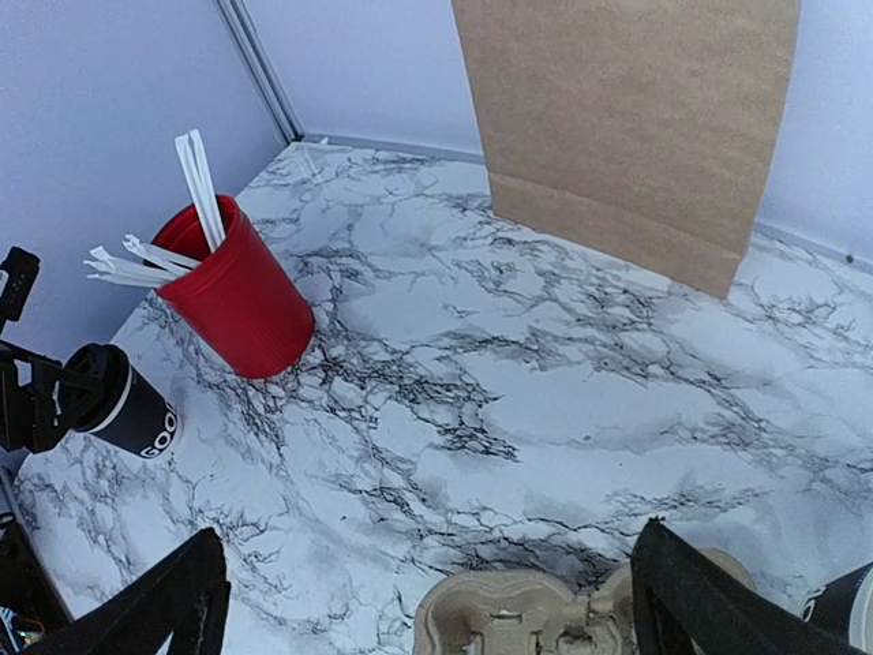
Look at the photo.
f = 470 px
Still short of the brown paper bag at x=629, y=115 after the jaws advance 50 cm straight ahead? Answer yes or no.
No
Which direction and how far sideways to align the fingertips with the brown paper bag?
14.9 cm right
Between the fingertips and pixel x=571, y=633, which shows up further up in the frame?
The fingertips
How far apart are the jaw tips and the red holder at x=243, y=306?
33.2 cm
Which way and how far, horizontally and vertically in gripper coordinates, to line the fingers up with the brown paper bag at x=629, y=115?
14.9 cm right, then 9.3 cm up
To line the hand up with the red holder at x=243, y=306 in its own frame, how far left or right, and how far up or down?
15.4 cm left, then 6.5 cm down
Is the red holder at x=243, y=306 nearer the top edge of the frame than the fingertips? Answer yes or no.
Yes
